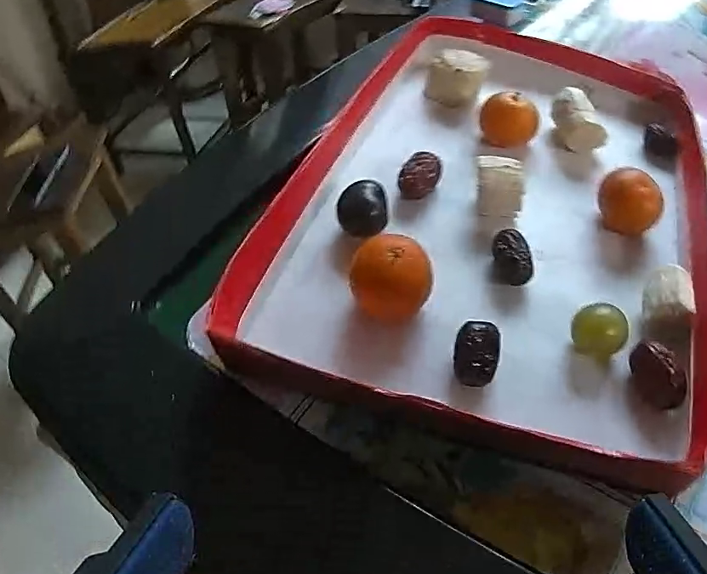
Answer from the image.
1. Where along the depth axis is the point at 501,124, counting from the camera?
The depth is 11.3 inches.
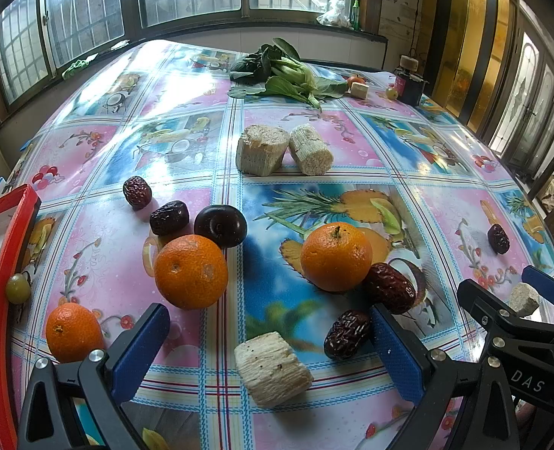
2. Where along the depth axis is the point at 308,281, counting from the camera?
The depth is 4.9 inches.
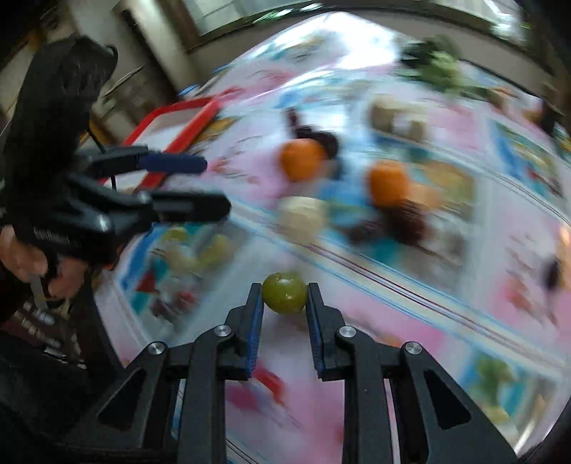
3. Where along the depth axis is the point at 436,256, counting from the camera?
The depth is 4.6 inches.
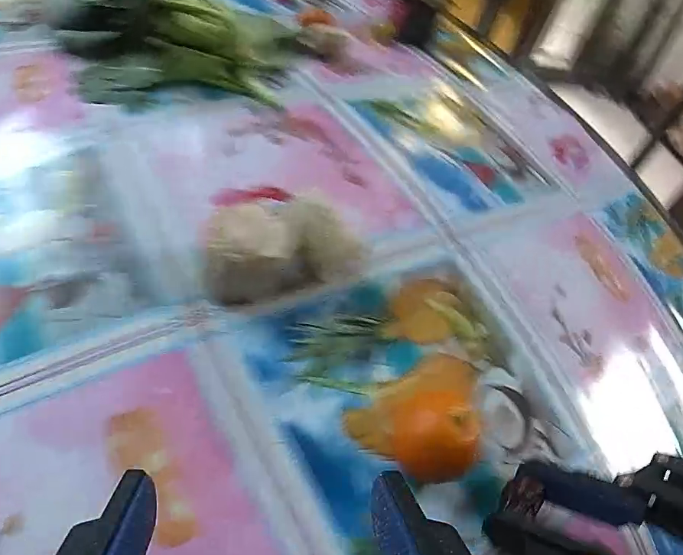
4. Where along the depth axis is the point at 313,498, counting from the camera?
The depth is 6.3 inches.
